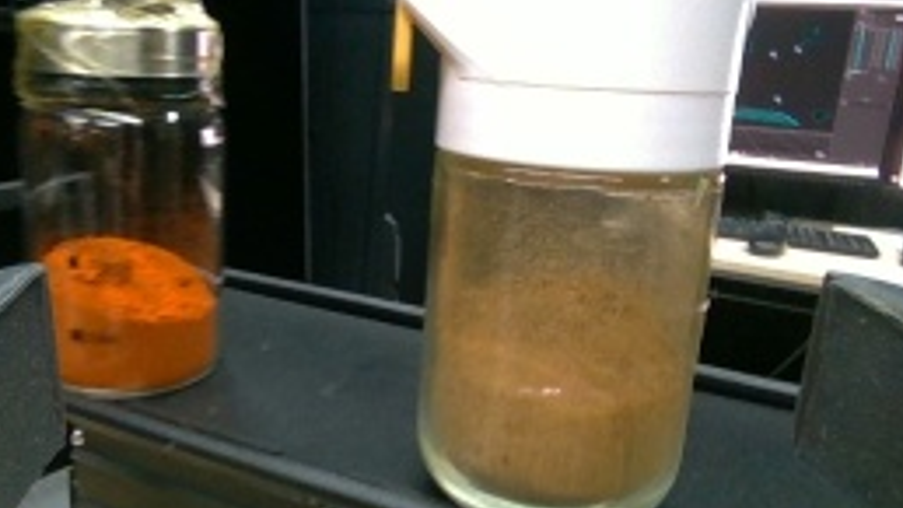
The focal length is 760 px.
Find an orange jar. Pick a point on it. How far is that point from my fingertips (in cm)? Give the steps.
Where the fingertips would meet: at (416, 282), depth ≈ 11.2 cm
Orange jar: at (120, 194), depth ≈ 20.5 cm
Forward = object depth - fingertip depth = 20.5 - 11.2 = 9.3 cm
Right of the fingertips ≈ -7.2 cm
Down from the fingertips ≈ -1.8 cm
Distance = sqrt(forward^2 + right^2 + down^2) = sqrt(9.3^2 + (-7.2)^2 + (-1.8)^2) = 11.9 cm
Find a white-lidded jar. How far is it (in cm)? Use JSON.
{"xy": [568, 222], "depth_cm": 14.1}
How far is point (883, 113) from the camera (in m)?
1.80
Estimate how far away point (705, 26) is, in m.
0.14
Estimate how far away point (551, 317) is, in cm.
14.6
